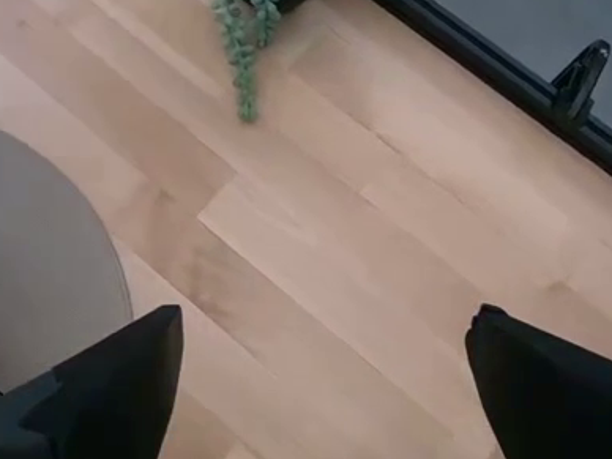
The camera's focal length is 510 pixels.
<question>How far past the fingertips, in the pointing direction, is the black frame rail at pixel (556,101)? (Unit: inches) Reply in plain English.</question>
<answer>Moving straight along its axis, the tool tip reaches the level of the black frame rail at pixel (556,101) after 13.2 in.</answer>
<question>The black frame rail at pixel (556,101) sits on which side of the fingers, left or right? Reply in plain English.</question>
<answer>To center on the black frame rail at pixel (556,101), the arm must translate right.</answer>
